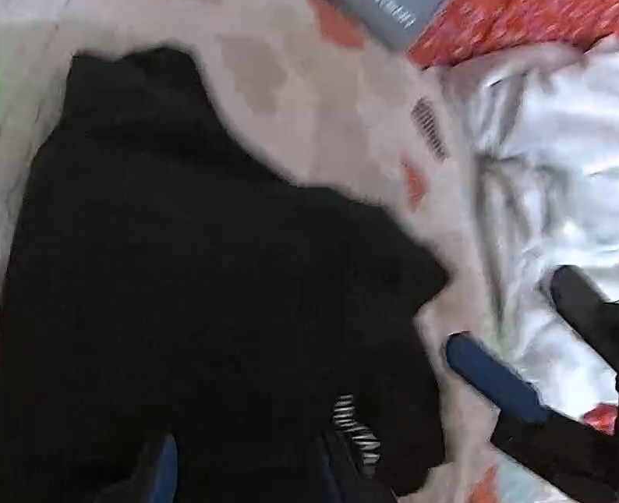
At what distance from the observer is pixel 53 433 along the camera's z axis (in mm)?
112

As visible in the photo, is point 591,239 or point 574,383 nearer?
point 574,383

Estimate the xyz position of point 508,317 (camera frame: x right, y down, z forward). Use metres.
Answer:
(0.223, 0.066, 0.498)

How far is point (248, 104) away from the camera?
0.28 m

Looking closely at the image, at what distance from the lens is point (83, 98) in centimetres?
16.2

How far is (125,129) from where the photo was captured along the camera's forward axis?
0.544ft

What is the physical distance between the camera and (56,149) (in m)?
0.15

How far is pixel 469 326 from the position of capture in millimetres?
439

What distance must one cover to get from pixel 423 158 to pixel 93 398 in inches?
16.80

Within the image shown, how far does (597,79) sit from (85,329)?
70.8 centimetres

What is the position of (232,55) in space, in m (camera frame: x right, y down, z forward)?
(-0.045, -0.127, 0.288)

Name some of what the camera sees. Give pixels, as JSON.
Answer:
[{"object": "pants", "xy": [201, 293]}]

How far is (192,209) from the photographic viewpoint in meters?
0.17

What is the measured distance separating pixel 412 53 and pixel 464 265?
37.4 cm

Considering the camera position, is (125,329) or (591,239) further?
(591,239)

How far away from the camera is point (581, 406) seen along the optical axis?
19.48 inches

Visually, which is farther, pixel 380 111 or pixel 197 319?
pixel 380 111

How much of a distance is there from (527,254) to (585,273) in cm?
9.3
